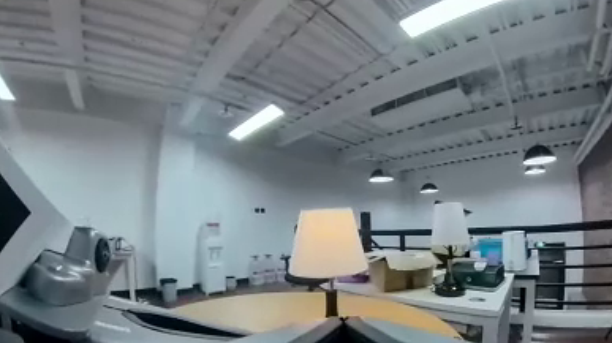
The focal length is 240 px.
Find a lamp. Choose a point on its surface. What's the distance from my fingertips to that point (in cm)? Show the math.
Where the fingertips would meet: at (328, 311), depth ≈ 10.7 cm
Lamp: at (328, 245), depth ≈ 56.6 cm
Ahead = object depth - fingertip depth = 56.6 - 10.7 = 45.9 cm
Right of the fingertips ≈ -2.9 cm
Down from the fingertips ≈ 5.8 cm
Total distance = √(ahead² + right² + down²) = √(45.9² + (-2.9)² + 5.8²) = 46.4 cm
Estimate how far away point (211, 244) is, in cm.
339.7
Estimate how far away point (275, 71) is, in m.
2.767
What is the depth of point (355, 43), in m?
2.305
